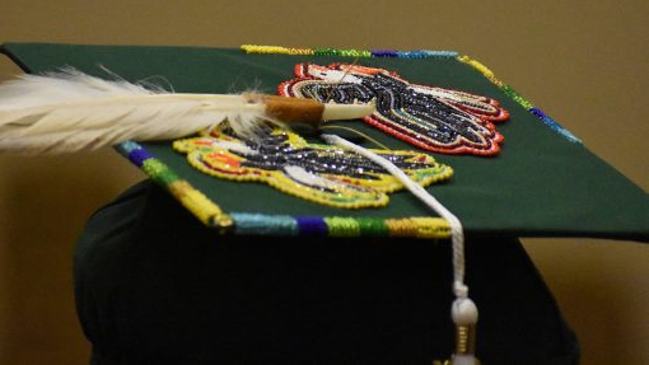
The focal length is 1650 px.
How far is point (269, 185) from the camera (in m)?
0.692
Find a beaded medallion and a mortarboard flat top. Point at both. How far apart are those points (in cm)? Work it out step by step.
Beaded medallion: pixel (308, 167), depth ≈ 71.8 cm
Mortarboard flat top: pixel (475, 191), depth ≈ 72.9 cm
Offset across the image ≈ 7.5 cm
Depth offset = 72.9 − 71.8 = 1.1 cm
Distance = √(offset across the image² + depth offset²) = √(7.5² + 1.1²) = 7.6 cm
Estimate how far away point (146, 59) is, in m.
0.860
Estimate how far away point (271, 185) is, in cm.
69.1
